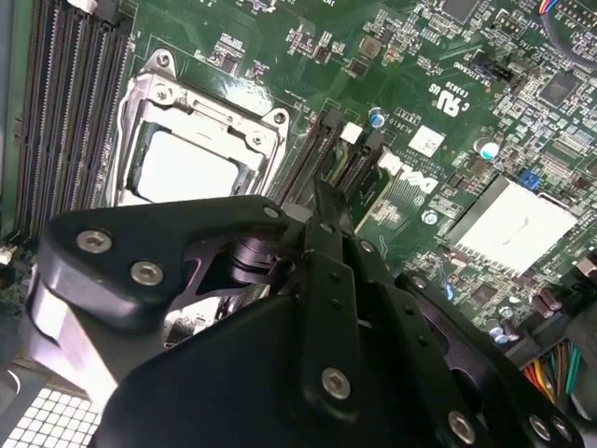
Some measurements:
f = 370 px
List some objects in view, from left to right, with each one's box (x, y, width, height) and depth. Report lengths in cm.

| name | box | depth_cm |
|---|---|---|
| green computer motherboard | [118, 0, 479, 327] | 18.4 |
| silver heatsink | [447, 176, 130, 100] | 18.4 |
| colored wire bundle | [523, 343, 58, 60] | 20.7 |

